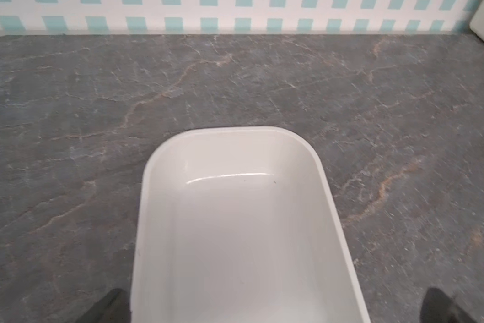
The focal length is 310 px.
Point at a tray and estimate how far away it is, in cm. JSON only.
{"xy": [233, 133], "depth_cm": 30.5}
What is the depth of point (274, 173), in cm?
34.5
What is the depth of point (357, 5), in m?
0.58
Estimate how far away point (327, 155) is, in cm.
39.0
